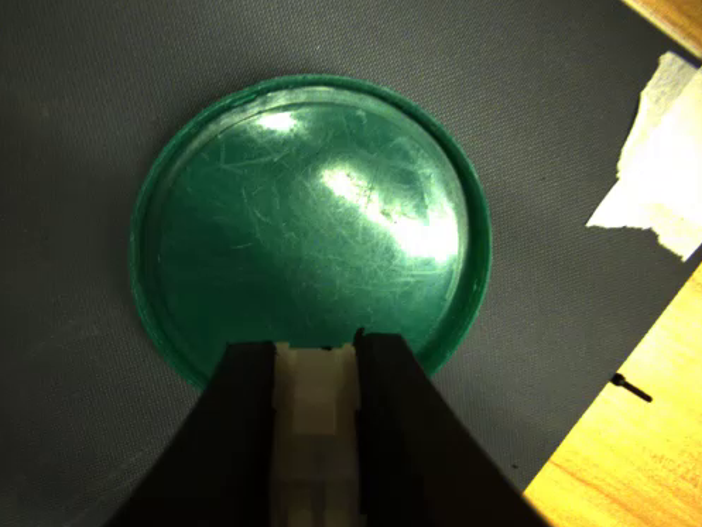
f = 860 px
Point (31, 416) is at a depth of 8 inches.
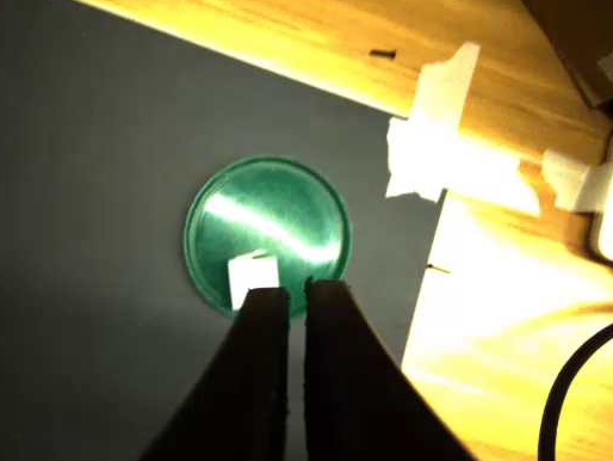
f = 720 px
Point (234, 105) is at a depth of 13 inches.
